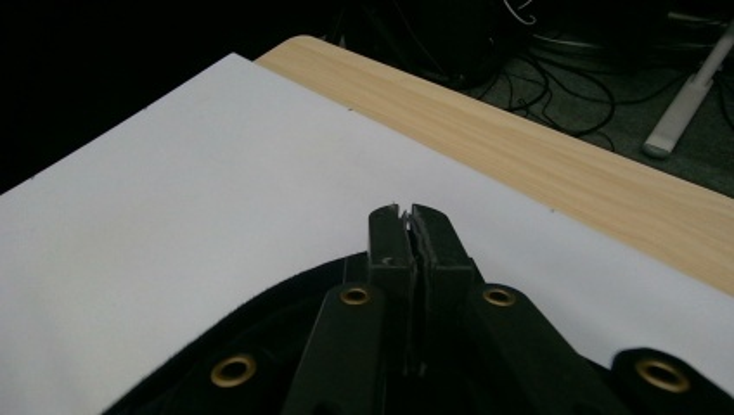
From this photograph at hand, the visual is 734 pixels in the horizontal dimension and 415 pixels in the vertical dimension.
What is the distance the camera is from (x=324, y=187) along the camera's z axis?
30.3 cm

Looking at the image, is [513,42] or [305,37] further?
[513,42]

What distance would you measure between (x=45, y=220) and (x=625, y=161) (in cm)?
49.6

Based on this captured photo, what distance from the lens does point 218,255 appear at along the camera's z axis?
27.9 cm

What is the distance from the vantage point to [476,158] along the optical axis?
0.33 meters

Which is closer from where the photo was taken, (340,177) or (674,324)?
(674,324)

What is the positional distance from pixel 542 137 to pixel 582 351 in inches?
7.62

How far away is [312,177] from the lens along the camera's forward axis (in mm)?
312

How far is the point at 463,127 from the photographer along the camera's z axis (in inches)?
13.95

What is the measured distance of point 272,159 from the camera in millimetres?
333

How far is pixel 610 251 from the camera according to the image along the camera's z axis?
23.6 cm

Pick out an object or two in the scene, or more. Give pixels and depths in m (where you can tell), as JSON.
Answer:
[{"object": "black cloth", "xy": [262, 319]}, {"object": "wooden strip", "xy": [521, 140], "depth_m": 0.332}]

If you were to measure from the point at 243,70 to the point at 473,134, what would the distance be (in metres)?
0.27

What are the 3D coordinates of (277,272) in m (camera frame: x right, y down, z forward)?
(-0.062, 0.045, 0.262)

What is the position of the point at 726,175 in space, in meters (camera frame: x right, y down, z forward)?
(1.007, -0.089, 1.048)

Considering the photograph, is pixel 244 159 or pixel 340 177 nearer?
pixel 340 177

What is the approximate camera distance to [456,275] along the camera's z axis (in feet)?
0.27

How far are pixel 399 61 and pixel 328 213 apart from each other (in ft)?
3.98
